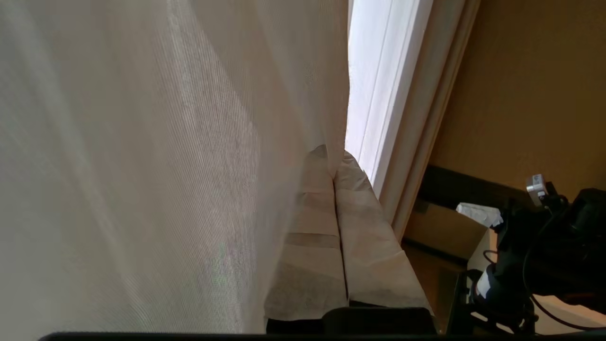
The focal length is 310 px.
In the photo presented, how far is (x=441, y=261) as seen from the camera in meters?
1.906

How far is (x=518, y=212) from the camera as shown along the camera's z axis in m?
0.523

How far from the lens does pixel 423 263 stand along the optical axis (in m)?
1.901

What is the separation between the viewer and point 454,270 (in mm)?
1847

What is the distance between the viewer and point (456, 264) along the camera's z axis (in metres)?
1.883

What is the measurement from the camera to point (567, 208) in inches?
19.00
